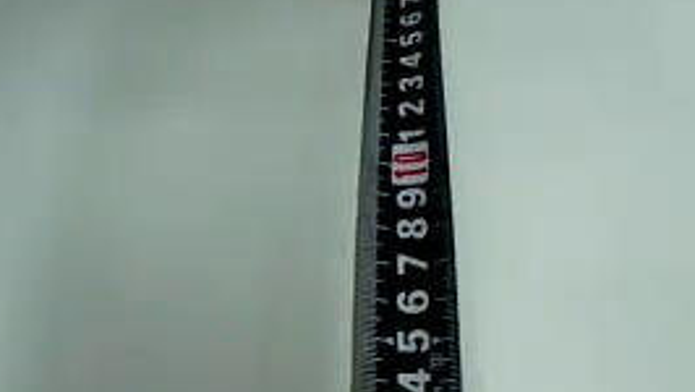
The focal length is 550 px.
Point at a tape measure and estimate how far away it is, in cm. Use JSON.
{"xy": [408, 377], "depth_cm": 12.3}
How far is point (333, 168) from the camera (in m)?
0.16
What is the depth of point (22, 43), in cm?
17.0
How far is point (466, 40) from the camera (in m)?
0.18
